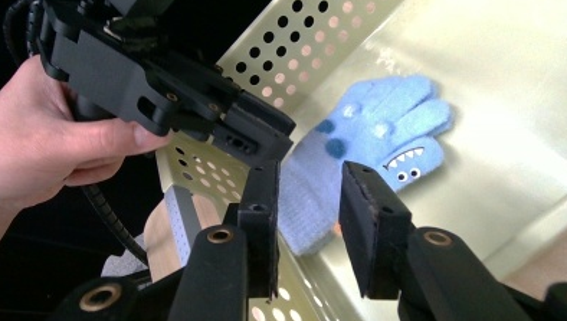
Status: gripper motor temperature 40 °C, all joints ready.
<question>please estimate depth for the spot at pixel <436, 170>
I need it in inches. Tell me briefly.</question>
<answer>The spot at pixel <436, 170> sits about 7.5 in away.</answer>
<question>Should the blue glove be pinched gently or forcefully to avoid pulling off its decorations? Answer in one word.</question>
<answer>Gently</answer>
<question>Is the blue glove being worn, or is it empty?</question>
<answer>The blue glove is empty, with no hand in it.</answer>
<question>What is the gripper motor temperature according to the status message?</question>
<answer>The gripper motor temperature is 40 °C.</answer>
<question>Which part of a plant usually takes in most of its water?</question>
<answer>A plant usually takes in most of its water through its roots.</answer>
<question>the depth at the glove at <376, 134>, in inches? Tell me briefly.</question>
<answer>It's roughly 7.8 in from the lens.</answer>
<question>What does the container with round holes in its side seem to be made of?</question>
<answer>It seems to be made of plastic.</answer>
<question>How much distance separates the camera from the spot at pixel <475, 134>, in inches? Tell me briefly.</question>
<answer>About 7.3 in.</answer>
